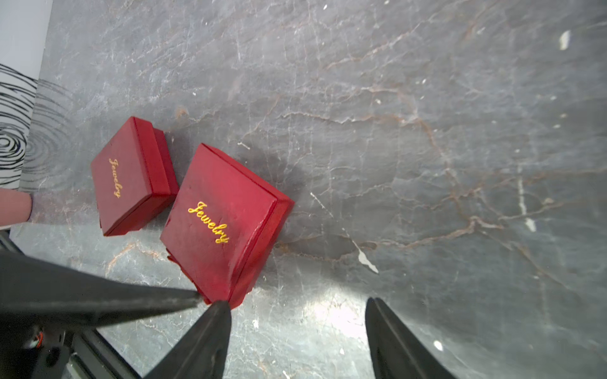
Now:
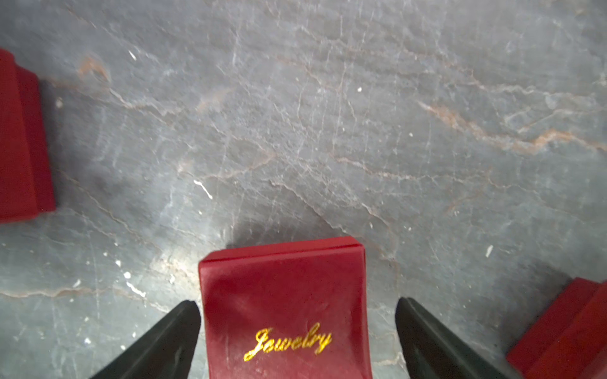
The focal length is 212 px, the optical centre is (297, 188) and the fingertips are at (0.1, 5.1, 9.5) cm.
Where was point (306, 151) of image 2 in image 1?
[300, 78]
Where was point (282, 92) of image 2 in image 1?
[271, 52]
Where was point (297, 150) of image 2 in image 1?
[293, 82]
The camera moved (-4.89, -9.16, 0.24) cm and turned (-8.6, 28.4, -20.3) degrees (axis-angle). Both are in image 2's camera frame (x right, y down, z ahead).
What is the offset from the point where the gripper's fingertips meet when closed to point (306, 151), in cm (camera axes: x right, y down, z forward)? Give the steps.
Match in image 1: (300, 78)
Lens distortion: small
Without the rotation = (300, 78) rotated by (8.6, -28.4, 20.3) degrees = (238, 12)
Shift in y = 12 − 151 = -139 px
Pixels from centre = 12 − 188 = -176 px
Depth = (focal length × move down − pixels from centre × move ahead) / shift = (212 × (-9.16) − (-176) × 0.24) / (-139) = (-1941.92 − (-42.24)) / (-139) = -1899.68 / (-139) = 13.7 cm
Right of the camera = (x − centre x) × depth / focal length = (306 − 297) × 13.7 / 212 = 0.6 cm
Down from the camera = (y − centre y) × depth / focal length = (151 − 188) × 13.7 / 212 = -2.4 cm
From the fingertips = (right, down, depth) − fingertips = (0.6, -2.4, 13.7) − (0.1, 5.1, 9.5) = (0.5, -7.5, 4.2) cm
If I closed now, would that point be between the fingertips? no
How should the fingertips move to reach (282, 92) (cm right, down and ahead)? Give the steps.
Match in image 1: (271, 52)
Lens distortion: small
Without the rotation = (271, 52) rotated by (8.6, -28.4, 20.3) degrees = (214, -47)
Shift in y = -47 − 92 = -139 px
Pixels from centre = -47 − 188 = -235 px
Depth = (focal length × move down − pixels from centre × move ahead) / shift = (212 × (-9.16) − (-235) × 0.24) / (-139) = (-1941.92 − (-56.4)) / (-139) = -1885.52 / (-139) = 13.6 cm
Right of the camera ≈ -0.9 cm
Down from the camera ≈ -5.7 cm
From the fingertips = (right, down, depth) − fingertips = (-0.9, -5.7, 13.6) − (0.1, 5.1, 9.5) = (-1.0, -10.8, 4.1) cm
If I closed now, would that point be between the fingertips? no
